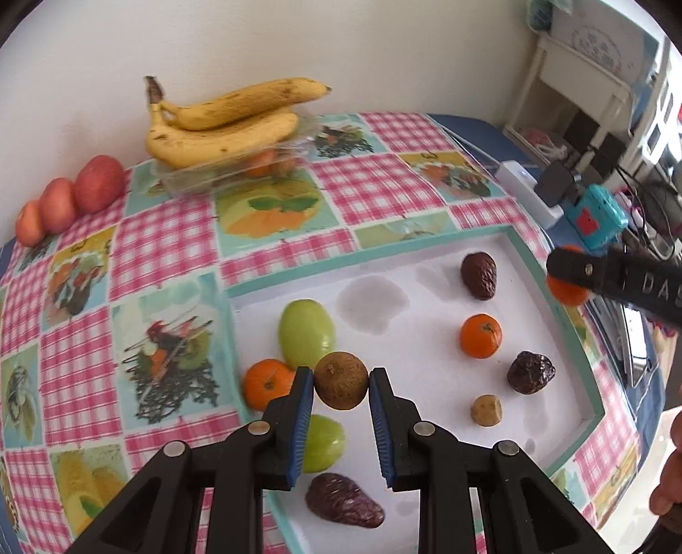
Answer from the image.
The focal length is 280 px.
| the spot at (514, 193) vs the spot at (173, 139) depth delta | 5.0 inches |
| the spot at (476, 93) vs the spot at (375, 181) depth delta | 5.4 inches |
| the spot at (408, 89) vs the spot at (569, 293) depth delta | 11.5 inches |
| depth to the spot at (426, 166) | 13.6 inches |
| the spot at (426, 166) / the spot at (375, 181) distance | 3.6 inches |
| distance the spot at (173, 139) to the spot at (514, 193) | 17.2 inches |
